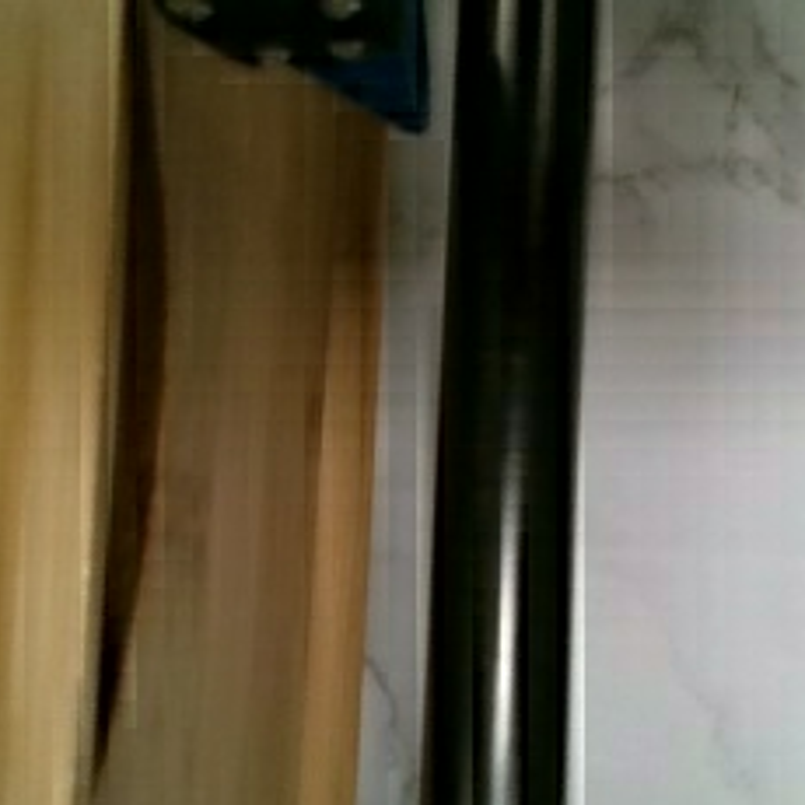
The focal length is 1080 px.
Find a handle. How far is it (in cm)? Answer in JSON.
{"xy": [505, 439], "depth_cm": 15.2}
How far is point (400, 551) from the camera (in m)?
0.245
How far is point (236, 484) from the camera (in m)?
0.176
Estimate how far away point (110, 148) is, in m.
0.122
